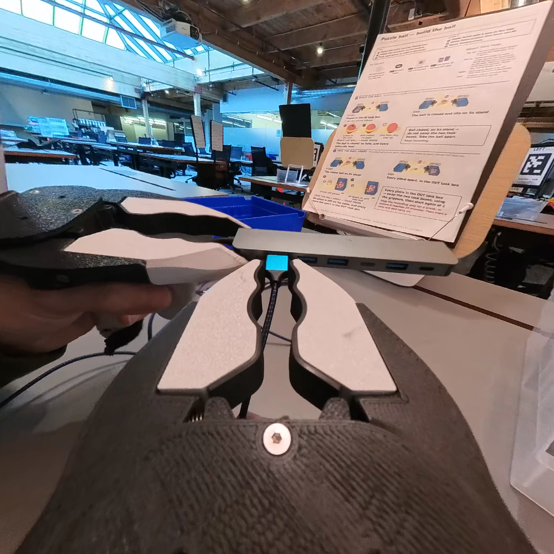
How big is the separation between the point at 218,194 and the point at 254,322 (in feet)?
3.10

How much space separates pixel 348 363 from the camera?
0.07m

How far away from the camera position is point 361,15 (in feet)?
14.32

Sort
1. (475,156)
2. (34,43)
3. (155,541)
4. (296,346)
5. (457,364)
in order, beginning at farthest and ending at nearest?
1. (34,43)
2. (475,156)
3. (457,364)
4. (296,346)
5. (155,541)

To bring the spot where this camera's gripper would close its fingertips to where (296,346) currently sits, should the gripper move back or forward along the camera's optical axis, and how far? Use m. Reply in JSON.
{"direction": "back", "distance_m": 0.068}

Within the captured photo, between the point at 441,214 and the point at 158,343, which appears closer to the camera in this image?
the point at 158,343

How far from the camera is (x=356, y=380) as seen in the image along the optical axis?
0.217ft

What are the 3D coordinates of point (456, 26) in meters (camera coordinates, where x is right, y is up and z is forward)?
(0.346, 0.484, 0.449)

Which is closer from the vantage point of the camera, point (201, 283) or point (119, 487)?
point (119, 487)

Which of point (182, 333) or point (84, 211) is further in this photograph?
point (84, 211)

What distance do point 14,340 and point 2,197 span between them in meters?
0.09

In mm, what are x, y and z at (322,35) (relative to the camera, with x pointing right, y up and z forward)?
(973, 5130, 4946)

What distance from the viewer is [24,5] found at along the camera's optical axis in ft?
14.09

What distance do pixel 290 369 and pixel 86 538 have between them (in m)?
0.06

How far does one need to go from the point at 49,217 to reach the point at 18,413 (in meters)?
0.18

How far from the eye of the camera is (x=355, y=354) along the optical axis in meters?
0.07

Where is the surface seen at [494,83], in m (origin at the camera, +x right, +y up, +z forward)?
(0.361, 0.321, 0.386)

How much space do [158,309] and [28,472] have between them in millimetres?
150

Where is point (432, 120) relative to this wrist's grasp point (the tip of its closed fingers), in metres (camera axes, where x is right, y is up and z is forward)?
(0.282, 0.275, 0.277)

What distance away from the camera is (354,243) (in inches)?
5.87

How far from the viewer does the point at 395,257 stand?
139mm

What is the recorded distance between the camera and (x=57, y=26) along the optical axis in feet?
15.12

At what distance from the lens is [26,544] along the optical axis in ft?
0.13

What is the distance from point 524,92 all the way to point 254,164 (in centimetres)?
475.7

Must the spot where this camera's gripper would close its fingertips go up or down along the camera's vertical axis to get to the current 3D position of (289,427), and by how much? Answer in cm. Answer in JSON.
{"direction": "down", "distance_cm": 4.2}

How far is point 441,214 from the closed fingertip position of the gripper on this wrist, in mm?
382

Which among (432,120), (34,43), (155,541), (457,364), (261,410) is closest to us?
(155,541)
